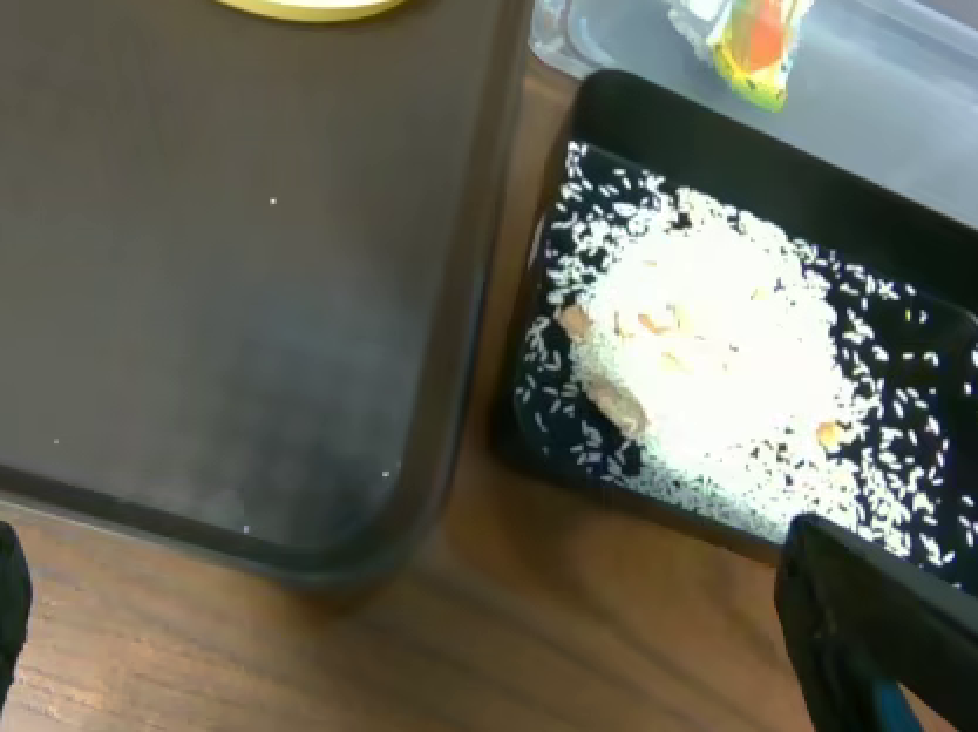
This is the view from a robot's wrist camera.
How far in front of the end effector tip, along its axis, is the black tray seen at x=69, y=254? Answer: 18.8 centimetres.
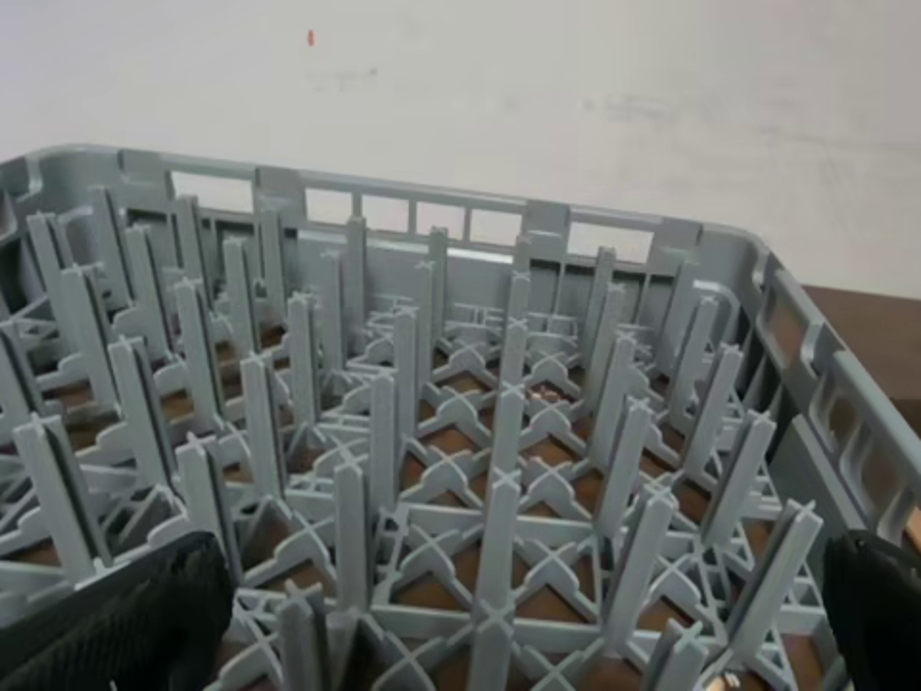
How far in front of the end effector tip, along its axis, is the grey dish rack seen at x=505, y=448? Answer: 14.8 centimetres.
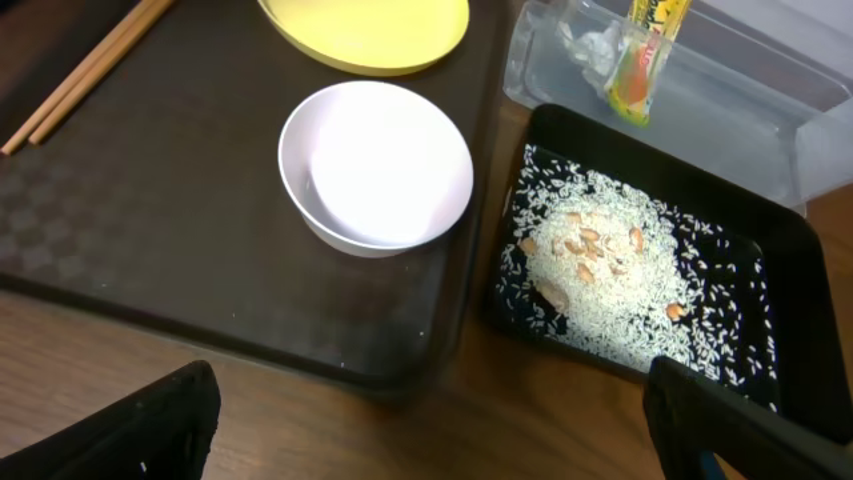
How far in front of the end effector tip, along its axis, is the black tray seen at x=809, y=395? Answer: 16.8 centimetres.
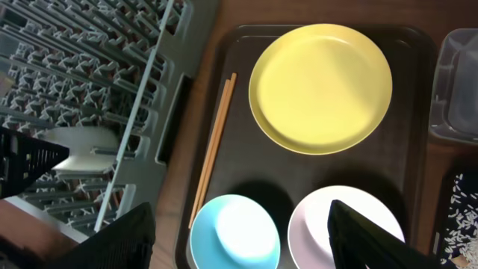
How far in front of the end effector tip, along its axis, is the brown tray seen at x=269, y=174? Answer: 22.2 centimetres.
